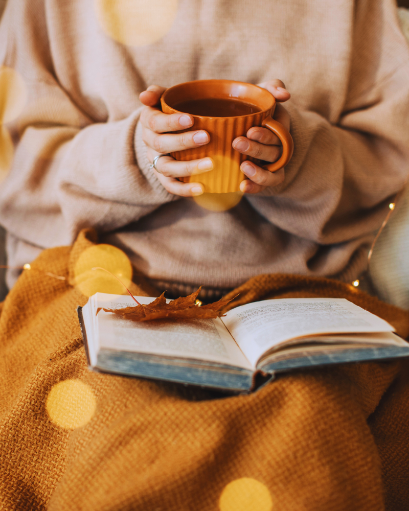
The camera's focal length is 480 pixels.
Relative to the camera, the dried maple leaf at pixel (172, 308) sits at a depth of thirty-five centimetres.
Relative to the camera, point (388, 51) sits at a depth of fifty centimetres.
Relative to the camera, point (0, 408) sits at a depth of thirty-six centimetres.
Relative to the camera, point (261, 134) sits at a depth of thirty-three centimetres.
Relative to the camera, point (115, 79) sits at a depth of forty-nine centimetres.
